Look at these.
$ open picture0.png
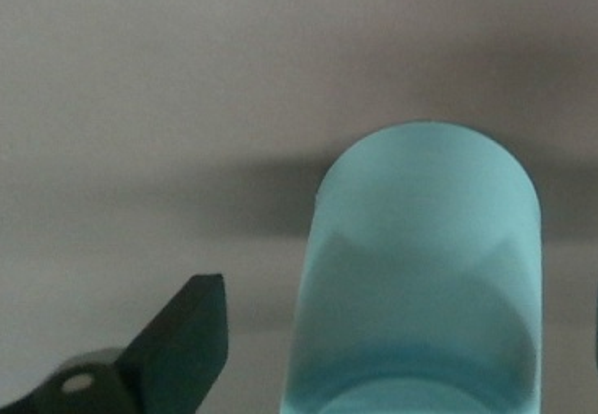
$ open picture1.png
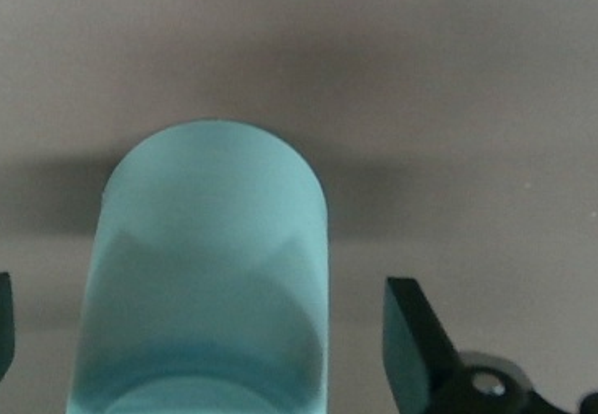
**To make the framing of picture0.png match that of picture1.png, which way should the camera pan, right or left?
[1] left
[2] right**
[2]

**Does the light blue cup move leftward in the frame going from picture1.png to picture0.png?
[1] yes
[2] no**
[2]

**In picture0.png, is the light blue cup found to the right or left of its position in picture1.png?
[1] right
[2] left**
[1]

